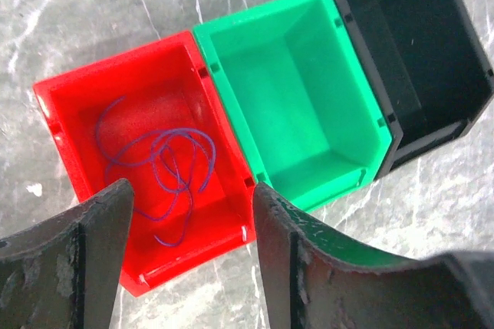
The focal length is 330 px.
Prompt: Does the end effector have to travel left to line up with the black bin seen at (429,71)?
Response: No.

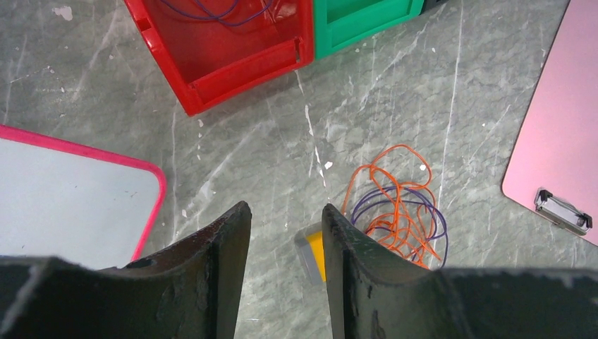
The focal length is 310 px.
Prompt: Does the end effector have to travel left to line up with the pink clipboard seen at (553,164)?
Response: No.

